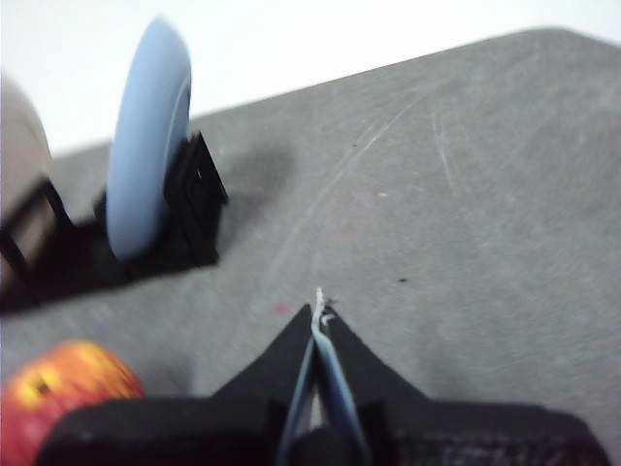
**Question:** Would you say pixel x=330, y=186 lies more than 0.7 metres from where the camera is? (yes/no)
**Answer:** No

**Question:** Depth estimate for the apple seen at x=63, y=393, please. Measure in meters. Answer in a sentence.
**Answer:** In camera coordinates, the apple seen at x=63, y=393 has a depth of 0.216 metres.

**Question:** What's the range from the camera to pixel x=338, y=307 in meters? Answer in a sentence.
**Answer:** From where the picture was taken, pixel x=338, y=307 is about 0.303 metres away.

**Question:** Between pixel x=64, y=39 and pixel x=563, y=287, which is nearer the lens? Answer in a sentence.
**Answer:** The nearer to the camera, of pixel x=563, y=287 and pixel x=64, y=39, is pixel x=563, y=287.

**Question:** How much distance lies between the apple seen at x=63, y=393 and pixel x=563, y=287, point to point in meters? Answer in a sentence.
**Answer:** The straight-line distance between the apple seen at x=63, y=393 and pixel x=563, y=287 is 0.283 metres.

**Question:** Is pixel x=129, y=300 or is pixel x=104, y=60 the farther one from the camera? Answer in a sentence.
**Answer:** Out of pixel x=129, y=300 and pixel x=104, y=60, the one further from the camera is pixel x=104, y=60.

**Question:** Depth reading at pixel x=299, y=219 in meters? Answer in a sentence.
**Answer:** The depth at pixel x=299, y=219 is 0.408 metres.

**Question:** how far is it pixel x=104, y=60 to pixel x=299, y=219
Measure in meters. Answer in a sentence.
**Answer:** Going straight from pixel x=104, y=60 to pixel x=299, y=219 covers 0.507 metres.

